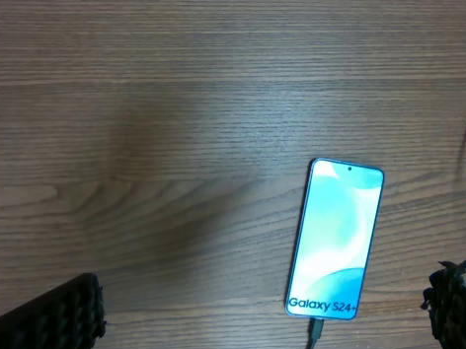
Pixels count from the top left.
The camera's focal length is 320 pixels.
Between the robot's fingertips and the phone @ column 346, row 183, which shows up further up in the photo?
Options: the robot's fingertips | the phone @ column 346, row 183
the phone @ column 346, row 183
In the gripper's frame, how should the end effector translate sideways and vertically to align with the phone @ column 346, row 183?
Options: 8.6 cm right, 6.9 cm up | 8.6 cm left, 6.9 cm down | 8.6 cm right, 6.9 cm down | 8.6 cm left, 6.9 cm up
8.6 cm right, 6.9 cm down
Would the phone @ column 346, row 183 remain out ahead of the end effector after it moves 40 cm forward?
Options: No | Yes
No
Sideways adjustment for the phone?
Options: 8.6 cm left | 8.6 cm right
8.6 cm right
